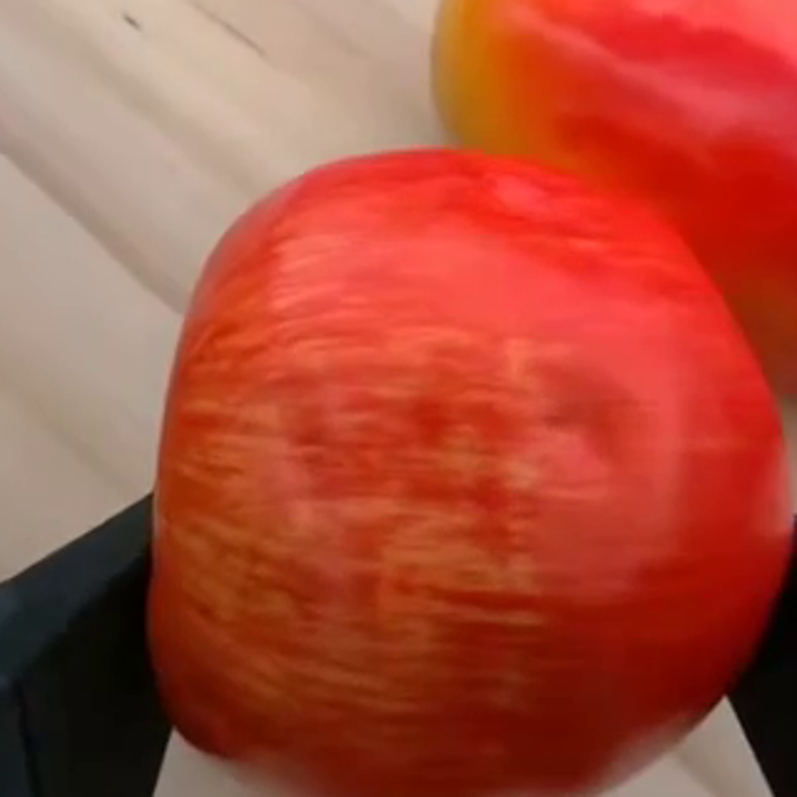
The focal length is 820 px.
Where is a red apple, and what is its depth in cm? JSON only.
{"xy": [474, 521], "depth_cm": 6.6}
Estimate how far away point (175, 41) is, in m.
0.18
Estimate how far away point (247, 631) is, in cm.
6.8
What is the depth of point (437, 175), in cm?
8.1
